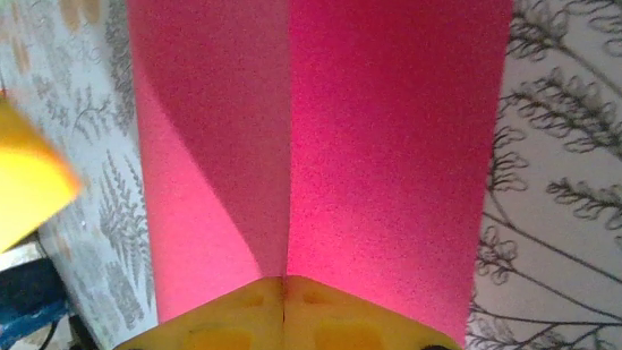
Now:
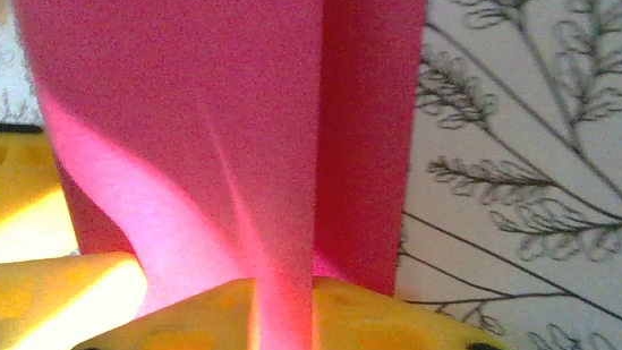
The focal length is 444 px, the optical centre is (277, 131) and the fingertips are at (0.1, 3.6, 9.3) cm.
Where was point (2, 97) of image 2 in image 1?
[85, 91]
